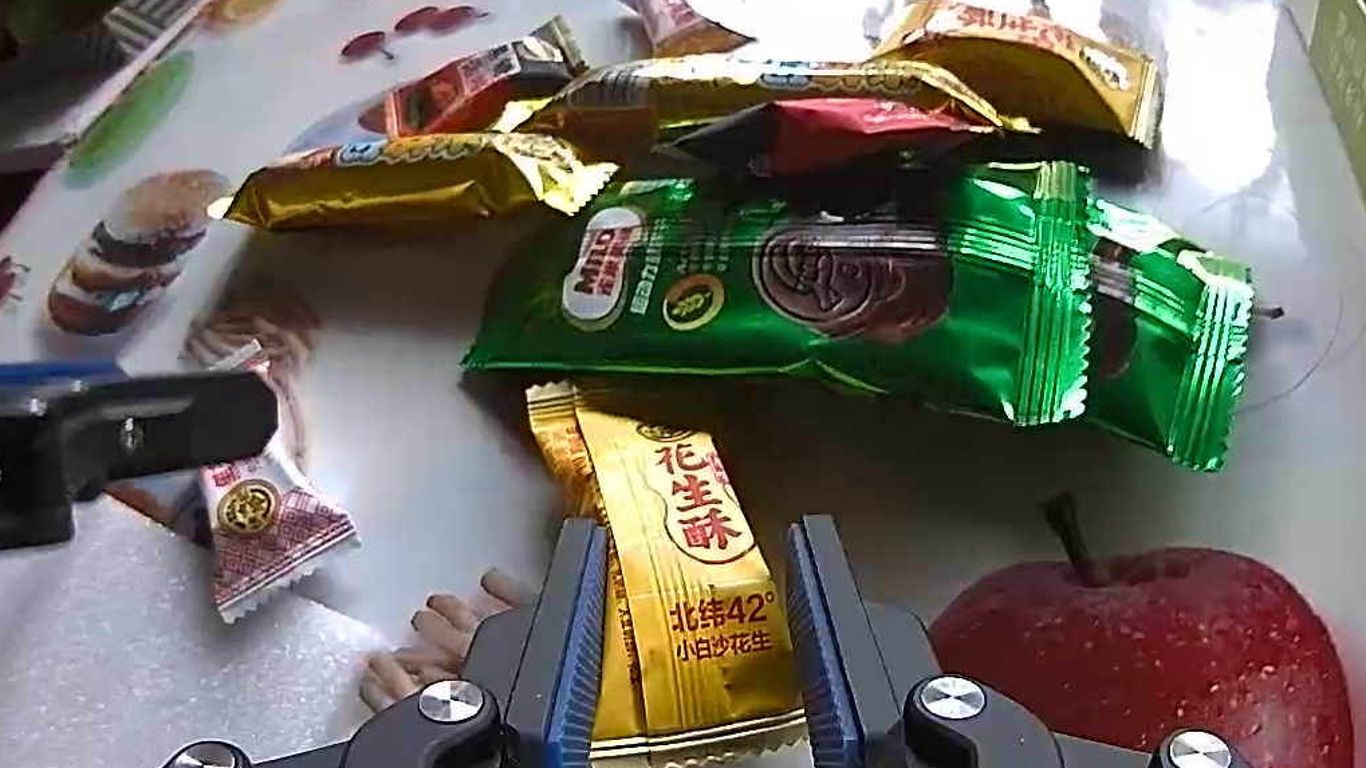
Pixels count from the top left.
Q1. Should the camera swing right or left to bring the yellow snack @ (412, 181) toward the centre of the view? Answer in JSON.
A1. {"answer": "left"}

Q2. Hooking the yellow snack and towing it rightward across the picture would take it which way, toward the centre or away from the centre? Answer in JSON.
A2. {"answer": "toward the centre"}

